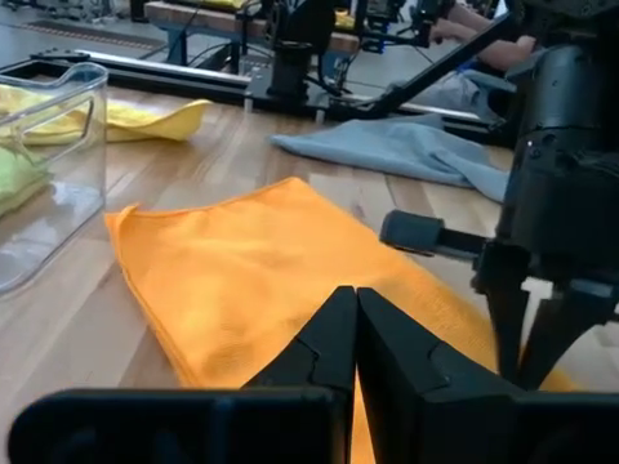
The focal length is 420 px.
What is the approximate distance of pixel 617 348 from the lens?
29.1cm

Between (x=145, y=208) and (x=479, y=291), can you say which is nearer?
(x=479, y=291)

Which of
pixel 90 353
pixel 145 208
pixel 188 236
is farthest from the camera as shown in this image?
pixel 145 208

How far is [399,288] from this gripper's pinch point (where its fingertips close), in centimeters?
21.1

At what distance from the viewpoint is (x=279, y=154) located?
511 millimetres

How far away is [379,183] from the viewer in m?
0.477

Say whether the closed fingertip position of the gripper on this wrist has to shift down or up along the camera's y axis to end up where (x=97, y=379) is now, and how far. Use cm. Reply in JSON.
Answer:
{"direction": "down", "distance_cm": 5.7}

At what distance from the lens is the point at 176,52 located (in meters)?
1.633

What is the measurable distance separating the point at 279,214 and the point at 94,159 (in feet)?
0.522

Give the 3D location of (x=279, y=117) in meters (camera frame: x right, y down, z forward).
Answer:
(-0.044, -0.169, 0.623)

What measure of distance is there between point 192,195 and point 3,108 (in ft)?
0.793

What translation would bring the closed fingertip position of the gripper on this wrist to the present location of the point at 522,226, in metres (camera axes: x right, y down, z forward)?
(0.096, -0.023, 0.102)

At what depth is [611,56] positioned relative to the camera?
20.9cm

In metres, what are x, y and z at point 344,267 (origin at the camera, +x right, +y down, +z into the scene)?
(0.028, 0.028, 0.327)

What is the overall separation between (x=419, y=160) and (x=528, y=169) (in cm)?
31.3

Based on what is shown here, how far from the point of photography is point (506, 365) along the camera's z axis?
0.238 meters

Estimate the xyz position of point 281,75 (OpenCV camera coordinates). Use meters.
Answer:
(-0.041, -0.236, 0.631)

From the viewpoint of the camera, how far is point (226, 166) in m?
0.458

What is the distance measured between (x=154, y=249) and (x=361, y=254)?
0.162 m

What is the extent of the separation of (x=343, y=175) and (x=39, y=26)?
4761 mm

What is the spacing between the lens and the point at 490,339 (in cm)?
28.1

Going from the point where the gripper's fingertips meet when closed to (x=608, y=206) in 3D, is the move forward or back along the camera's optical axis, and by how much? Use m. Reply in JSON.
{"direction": "forward", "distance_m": 0.083}

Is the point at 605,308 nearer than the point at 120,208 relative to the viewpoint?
Yes

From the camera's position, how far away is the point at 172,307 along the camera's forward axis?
26.6 centimetres

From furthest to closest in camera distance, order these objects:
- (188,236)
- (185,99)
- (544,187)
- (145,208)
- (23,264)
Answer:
(185,99), (145,208), (188,236), (23,264), (544,187)

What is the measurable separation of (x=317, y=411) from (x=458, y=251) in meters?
0.236
